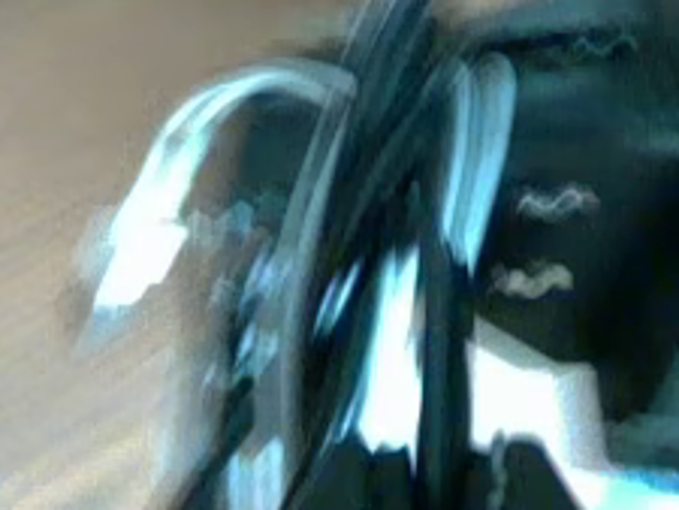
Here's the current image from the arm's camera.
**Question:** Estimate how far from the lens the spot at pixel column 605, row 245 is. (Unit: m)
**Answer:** 0.174 metres

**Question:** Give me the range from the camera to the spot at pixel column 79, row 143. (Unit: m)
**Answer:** 0.361 metres

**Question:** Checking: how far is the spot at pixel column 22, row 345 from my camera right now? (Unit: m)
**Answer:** 0.341 metres

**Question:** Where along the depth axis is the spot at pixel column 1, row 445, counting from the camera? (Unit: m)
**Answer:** 0.335 metres

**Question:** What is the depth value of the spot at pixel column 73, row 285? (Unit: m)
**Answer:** 0.358 metres

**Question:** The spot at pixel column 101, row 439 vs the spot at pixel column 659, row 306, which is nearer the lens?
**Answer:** The spot at pixel column 659, row 306

